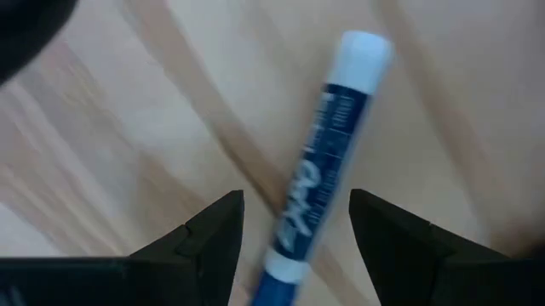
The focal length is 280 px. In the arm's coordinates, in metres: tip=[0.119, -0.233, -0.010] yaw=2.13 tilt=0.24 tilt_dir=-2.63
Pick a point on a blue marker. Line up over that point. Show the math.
Blue marker: at (362, 56)
Where the gripper would land: (299, 203)
Offset right in the picture ≈ 0.020 m
Offset up in the picture ≈ 0.055 m
Picture right, in the arm's axes = (cos(yaw), sin(yaw)) = (cos(2.13), sin(2.13)) = (-0.531, 0.848)
Picture up, in the arm's axes = (-sin(yaw), cos(yaw)) = (-0.848, -0.531)
Move = offset right * picture right + offset up * picture up = 0.020 * (-0.531, 0.848) + 0.055 * (-0.848, -0.531) = (-0.057, -0.012) m
Target = tip + move = (0.119, -0.233) + (-0.057, -0.012) = (0.062, -0.245) m
Length of the move = sqrt((-0.057)^2 + (-0.012)^2) = 0.058 m
Lined up before moving (within 0.02 m)? 0.058 >= 0.02, so no
